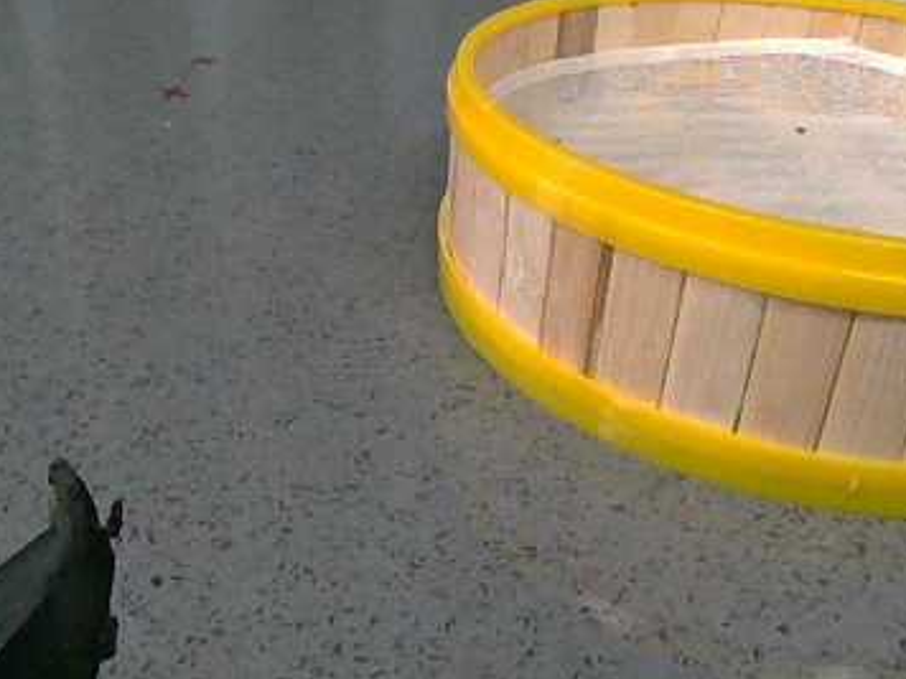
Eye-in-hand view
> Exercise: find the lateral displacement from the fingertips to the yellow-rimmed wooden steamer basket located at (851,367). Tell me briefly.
76 mm right, roughly.
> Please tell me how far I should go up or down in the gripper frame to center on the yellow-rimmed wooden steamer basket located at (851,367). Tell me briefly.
The gripper should go 44 mm down.
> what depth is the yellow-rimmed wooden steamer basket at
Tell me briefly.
I'd estimate 210 mm.
